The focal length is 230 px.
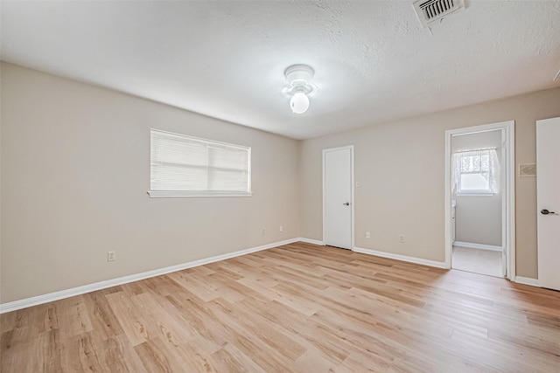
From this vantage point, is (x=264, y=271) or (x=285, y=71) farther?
(x=264, y=271)

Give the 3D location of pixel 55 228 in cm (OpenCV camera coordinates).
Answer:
(-248, 46, 255)

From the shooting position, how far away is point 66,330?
1997 millimetres

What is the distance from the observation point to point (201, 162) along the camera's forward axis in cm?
391

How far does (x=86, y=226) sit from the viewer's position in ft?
9.02

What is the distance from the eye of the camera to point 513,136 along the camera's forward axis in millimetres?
3086

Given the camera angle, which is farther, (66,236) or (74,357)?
(66,236)

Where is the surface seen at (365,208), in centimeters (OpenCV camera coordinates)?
(168, 43, 455)

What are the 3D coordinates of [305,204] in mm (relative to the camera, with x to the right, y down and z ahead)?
(628, 447, 5617)

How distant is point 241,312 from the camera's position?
229 cm

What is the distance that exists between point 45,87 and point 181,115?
150 centimetres

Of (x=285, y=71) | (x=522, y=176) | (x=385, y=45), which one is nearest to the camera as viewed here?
(x=385, y=45)

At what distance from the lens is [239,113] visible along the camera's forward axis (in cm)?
376

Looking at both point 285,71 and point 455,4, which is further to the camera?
point 285,71

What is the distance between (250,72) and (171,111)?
66.2 inches

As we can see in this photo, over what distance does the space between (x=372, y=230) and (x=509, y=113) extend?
263cm

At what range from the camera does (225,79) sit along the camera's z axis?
263 centimetres

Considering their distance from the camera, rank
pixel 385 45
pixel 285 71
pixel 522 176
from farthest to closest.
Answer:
pixel 522 176
pixel 285 71
pixel 385 45

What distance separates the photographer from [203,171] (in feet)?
12.9

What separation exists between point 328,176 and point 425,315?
3312 mm

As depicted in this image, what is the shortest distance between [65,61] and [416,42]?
3319mm

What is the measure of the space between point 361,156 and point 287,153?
1.68 m

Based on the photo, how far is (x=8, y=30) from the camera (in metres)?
1.84
